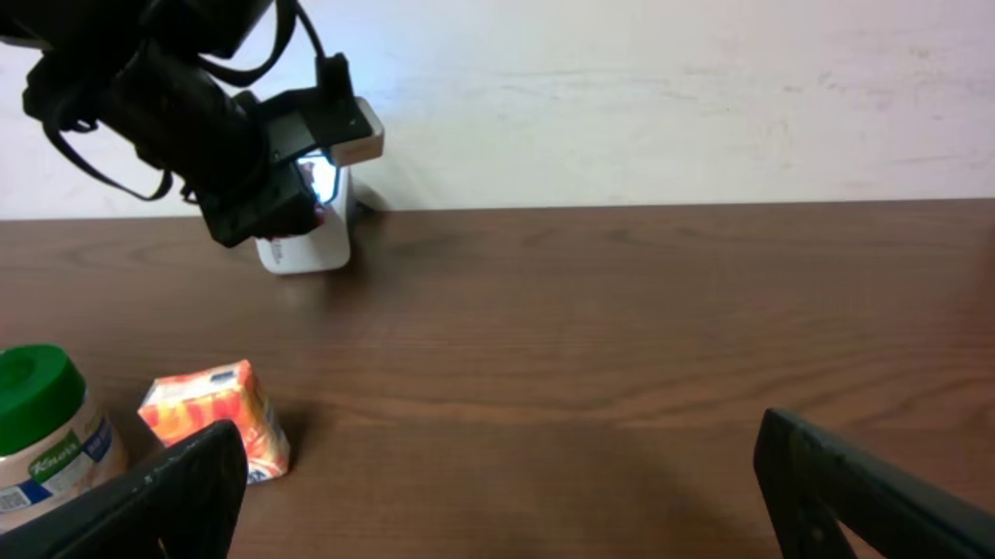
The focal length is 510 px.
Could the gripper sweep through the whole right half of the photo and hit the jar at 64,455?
no
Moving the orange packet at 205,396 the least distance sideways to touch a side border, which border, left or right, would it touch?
left
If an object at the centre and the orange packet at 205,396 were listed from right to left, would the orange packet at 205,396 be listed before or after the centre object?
after
